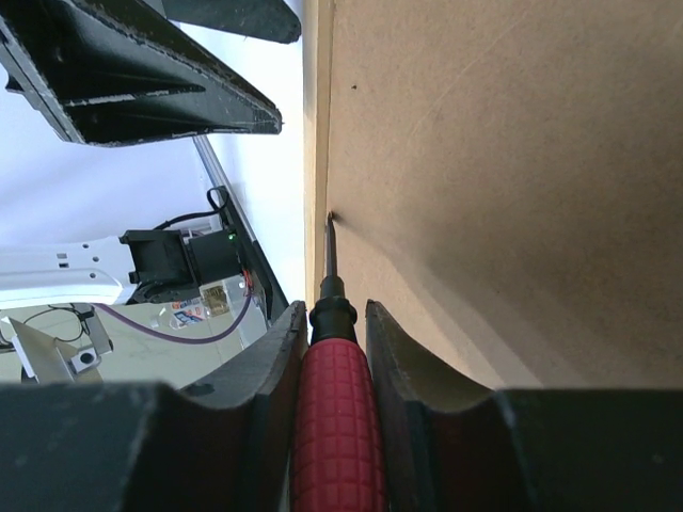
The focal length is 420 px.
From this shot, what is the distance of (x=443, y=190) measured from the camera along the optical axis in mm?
144

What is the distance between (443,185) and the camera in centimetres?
14.3

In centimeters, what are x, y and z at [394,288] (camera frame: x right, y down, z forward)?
(2.3, 1.4, 19.6)

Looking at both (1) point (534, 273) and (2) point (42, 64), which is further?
(2) point (42, 64)

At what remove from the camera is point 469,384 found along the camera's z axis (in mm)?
78

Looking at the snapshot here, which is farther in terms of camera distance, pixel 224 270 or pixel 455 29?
pixel 224 270

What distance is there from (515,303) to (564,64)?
6.6 centimetres

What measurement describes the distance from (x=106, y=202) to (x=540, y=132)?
0.84 m

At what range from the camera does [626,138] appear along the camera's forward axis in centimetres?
8.2

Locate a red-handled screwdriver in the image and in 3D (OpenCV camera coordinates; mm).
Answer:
(334,426), at (-2, 35, 89)

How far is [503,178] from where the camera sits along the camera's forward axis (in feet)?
0.38

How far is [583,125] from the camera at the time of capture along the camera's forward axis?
90 mm

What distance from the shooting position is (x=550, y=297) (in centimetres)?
11.2

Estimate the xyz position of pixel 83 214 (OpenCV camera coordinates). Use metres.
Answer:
(-0.483, -0.082, 0.771)

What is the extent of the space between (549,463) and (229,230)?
513 mm

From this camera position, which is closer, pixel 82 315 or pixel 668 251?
pixel 668 251

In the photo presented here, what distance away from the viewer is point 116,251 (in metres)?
0.44

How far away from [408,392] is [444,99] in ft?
0.31
